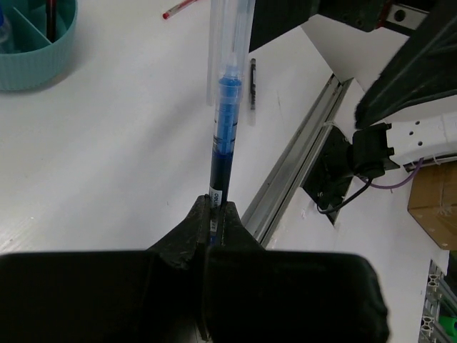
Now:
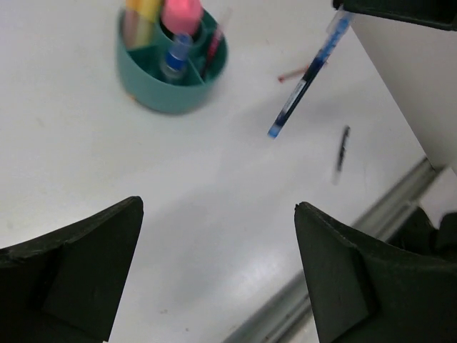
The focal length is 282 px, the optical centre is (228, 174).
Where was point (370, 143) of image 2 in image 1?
[279, 71]
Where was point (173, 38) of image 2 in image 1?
out of view
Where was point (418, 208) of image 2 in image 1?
[333, 127]
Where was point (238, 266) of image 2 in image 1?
hidden
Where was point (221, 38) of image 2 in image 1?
out of view
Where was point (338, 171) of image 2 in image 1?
[252, 110]
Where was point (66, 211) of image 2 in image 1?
out of view
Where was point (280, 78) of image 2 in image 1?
[164, 15]
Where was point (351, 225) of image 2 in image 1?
[276, 164]
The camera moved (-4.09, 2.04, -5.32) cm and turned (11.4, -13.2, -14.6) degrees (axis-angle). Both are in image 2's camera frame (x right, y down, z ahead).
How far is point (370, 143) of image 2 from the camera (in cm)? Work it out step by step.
Match in image 1: (279, 71)
Lens distortion: small
Without the rotation = (279, 71) rotated by (-11.4, 13.2, 14.6) degrees = (364, 150)
Shift in y = 150 - 143 = 7 px, too small to triangulate
Depth by eye ≈ 62.4 cm
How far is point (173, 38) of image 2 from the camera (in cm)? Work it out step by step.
Match in image 1: out of view, so can't triangulate
Depth by eye ≈ 34.5 cm
